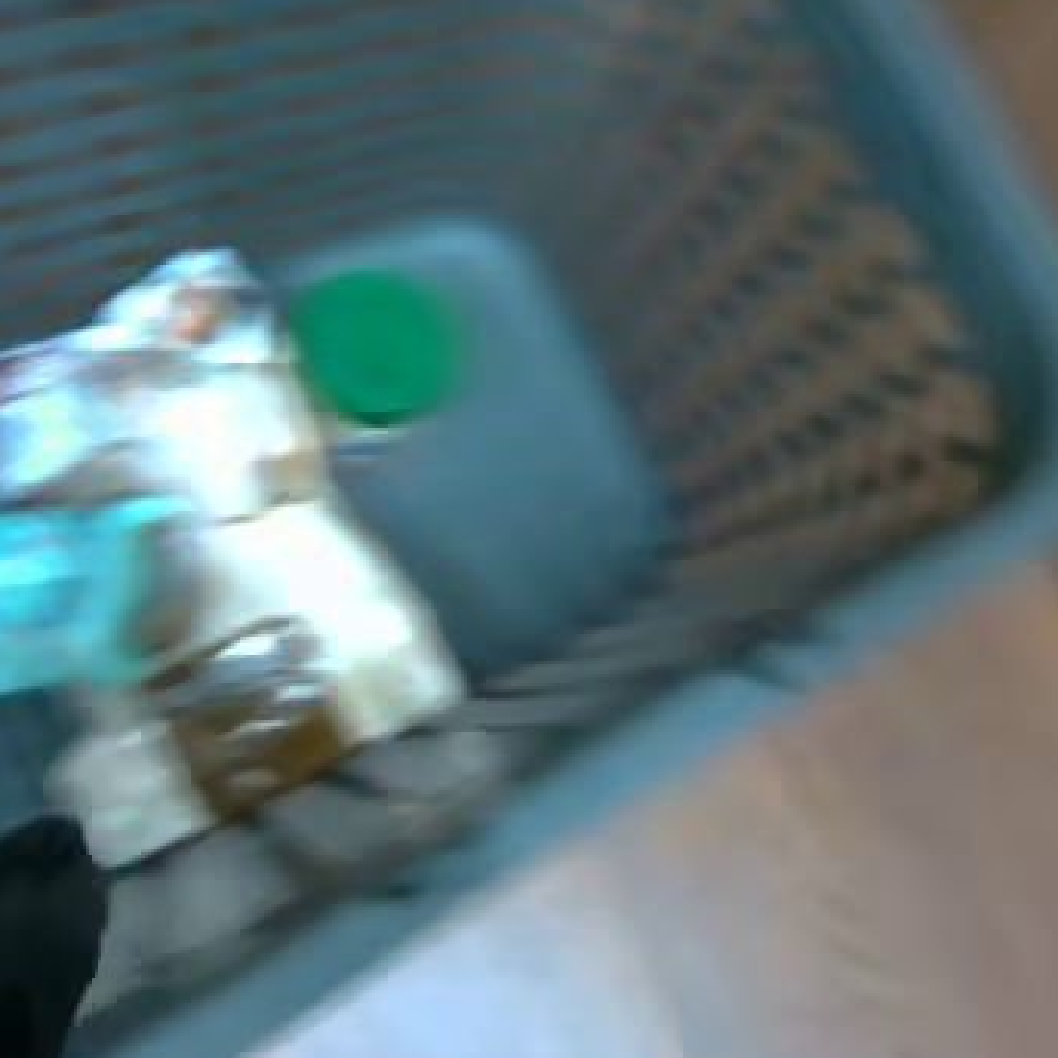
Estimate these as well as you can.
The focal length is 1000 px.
How far is the basket @ (1034, 278) from me, looking through this camera? Tell me briefly.

Depth: 31.8cm.

Before the grasp: does the green cap @ (370, 336) fit within a 10cm grip aperture?

Yes.

Camera-to-green cap @ (370, 336) range? Tell me briefly.

Looks like 41.8cm.

